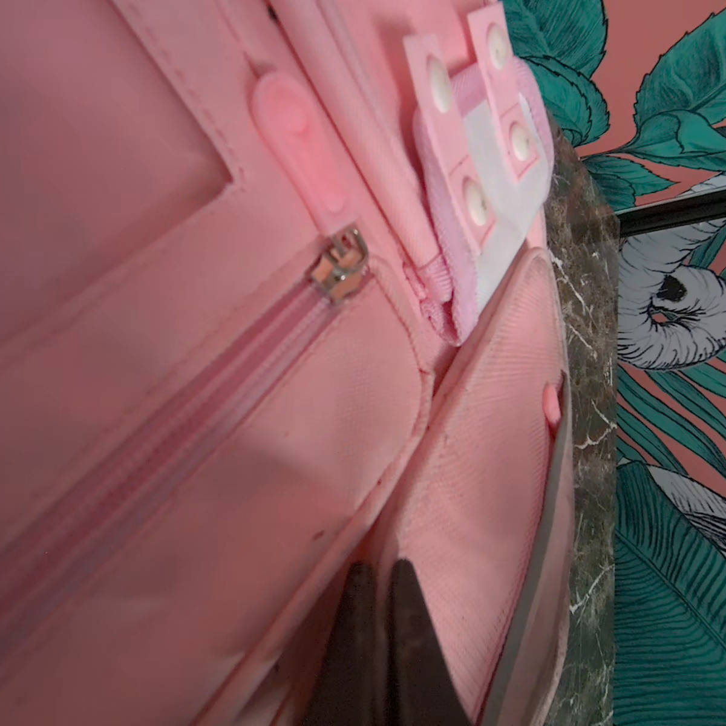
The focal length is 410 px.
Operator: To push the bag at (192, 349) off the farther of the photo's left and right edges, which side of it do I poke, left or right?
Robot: left
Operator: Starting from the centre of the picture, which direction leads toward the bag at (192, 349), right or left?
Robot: left
